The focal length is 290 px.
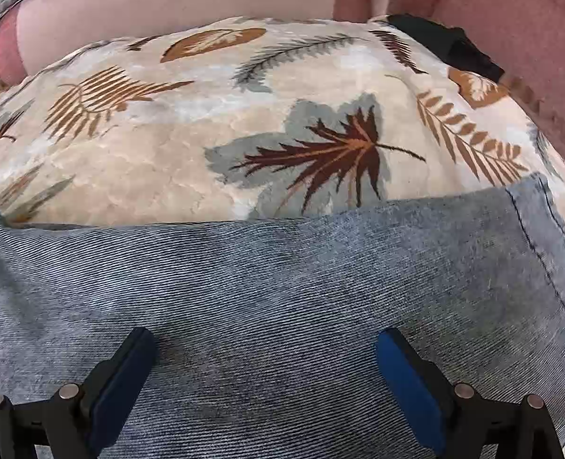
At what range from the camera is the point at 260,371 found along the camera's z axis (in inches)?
3.75

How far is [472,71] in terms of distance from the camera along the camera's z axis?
35.5 centimetres

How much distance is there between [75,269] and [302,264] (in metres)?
0.104

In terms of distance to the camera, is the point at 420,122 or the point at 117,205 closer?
the point at 117,205

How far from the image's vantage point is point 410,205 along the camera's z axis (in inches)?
5.90

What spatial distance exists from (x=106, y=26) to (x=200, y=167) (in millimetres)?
437

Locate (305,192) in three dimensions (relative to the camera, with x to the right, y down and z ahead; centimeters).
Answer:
(1.3, -2.0, 16.1)

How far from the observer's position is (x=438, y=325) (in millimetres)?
111

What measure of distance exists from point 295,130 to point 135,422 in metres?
0.191

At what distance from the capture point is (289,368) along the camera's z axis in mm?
97

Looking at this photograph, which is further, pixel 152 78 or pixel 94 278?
pixel 152 78

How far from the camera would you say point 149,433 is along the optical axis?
2.96 inches

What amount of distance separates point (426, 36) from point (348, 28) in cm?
14.9

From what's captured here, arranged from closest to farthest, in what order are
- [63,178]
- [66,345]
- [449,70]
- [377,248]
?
[66,345] < [377,248] < [63,178] < [449,70]

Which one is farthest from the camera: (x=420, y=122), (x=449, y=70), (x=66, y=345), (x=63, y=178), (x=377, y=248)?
(x=449, y=70)

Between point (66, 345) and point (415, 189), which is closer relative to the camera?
point (66, 345)

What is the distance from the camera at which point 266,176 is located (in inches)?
6.51

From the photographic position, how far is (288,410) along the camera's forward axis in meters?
0.087

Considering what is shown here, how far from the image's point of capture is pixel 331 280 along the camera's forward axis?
0.120 m

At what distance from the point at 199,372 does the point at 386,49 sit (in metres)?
0.433

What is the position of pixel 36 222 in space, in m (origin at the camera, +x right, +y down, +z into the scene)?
(-0.151, -0.008, 0.131)

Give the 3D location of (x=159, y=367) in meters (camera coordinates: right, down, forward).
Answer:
(-0.045, 0.051, 0.092)

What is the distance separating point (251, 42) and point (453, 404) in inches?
14.98
